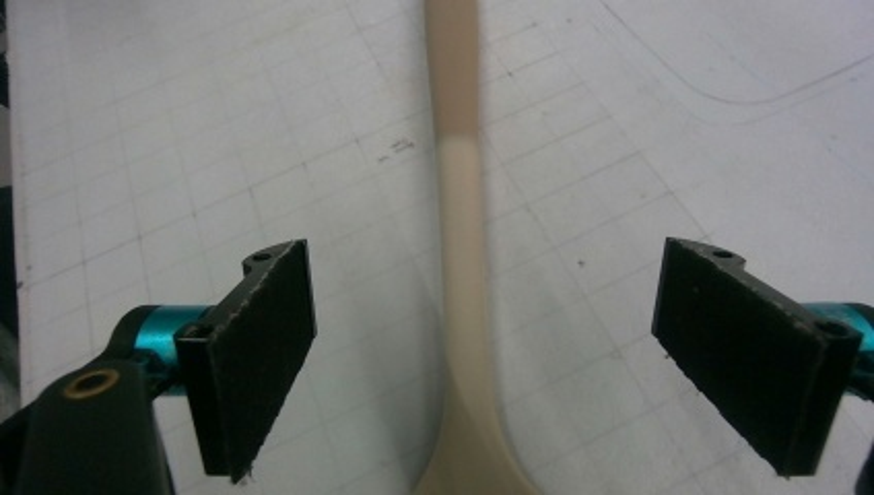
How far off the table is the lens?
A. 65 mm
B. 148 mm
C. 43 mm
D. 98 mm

B. 148 mm

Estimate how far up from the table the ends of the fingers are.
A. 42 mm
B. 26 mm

A. 42 mm

